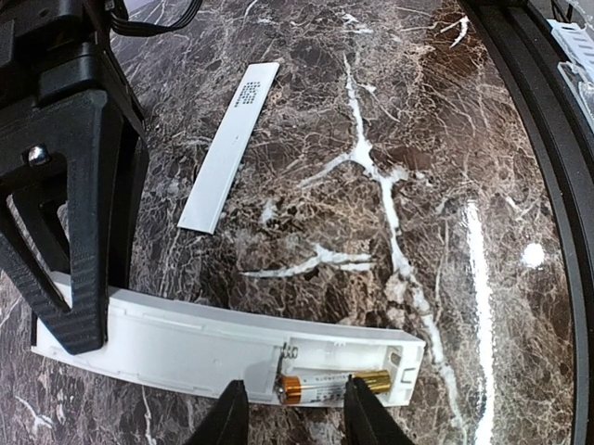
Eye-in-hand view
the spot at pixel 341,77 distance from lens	21.8cm
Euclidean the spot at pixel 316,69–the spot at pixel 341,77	2.4cm
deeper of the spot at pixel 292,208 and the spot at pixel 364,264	the spot at pixel 292,208
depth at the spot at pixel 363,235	16.6cm
